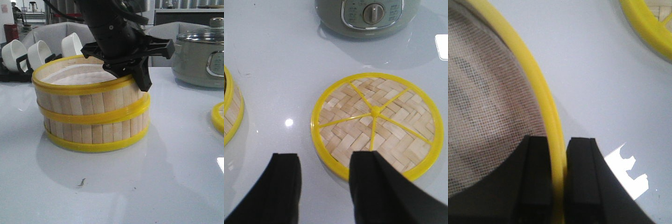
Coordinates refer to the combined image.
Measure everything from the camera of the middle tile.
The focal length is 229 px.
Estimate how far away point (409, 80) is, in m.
0.46
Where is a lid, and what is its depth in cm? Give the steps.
Location: (377, 123)
Edge pixels: (310, 126), (443, 126)
Size in pixels = 443 − 310 = 133 px
True size ≈ 21.9 cm
Distance = focal length × true size ÷ size in pixels = 229 × 21.9 ÷ 133 = 37.7 cm
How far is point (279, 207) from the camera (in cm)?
7.2
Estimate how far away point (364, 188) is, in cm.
8.8
